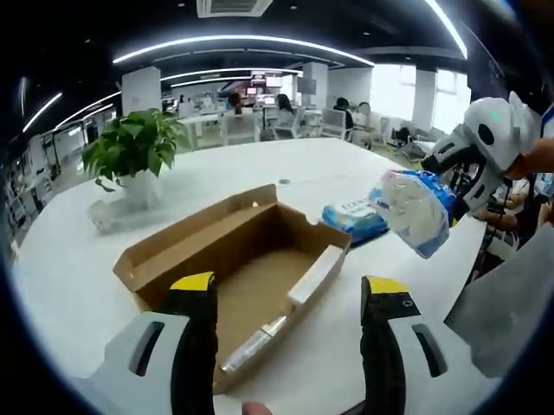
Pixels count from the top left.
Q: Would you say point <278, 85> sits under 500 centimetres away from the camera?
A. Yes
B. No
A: A.
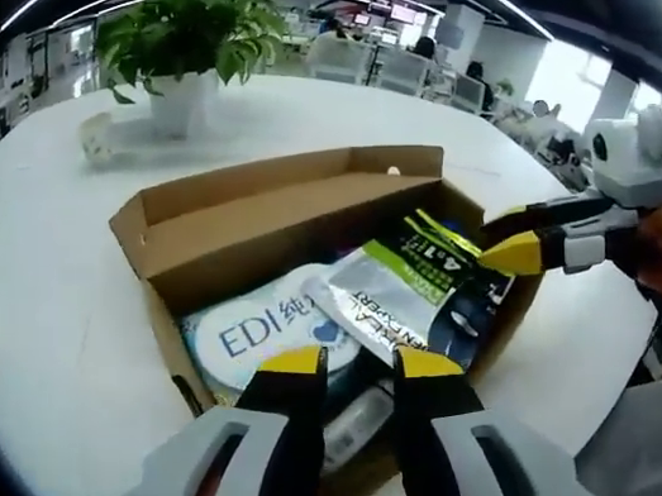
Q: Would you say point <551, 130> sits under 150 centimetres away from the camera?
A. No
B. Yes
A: A.
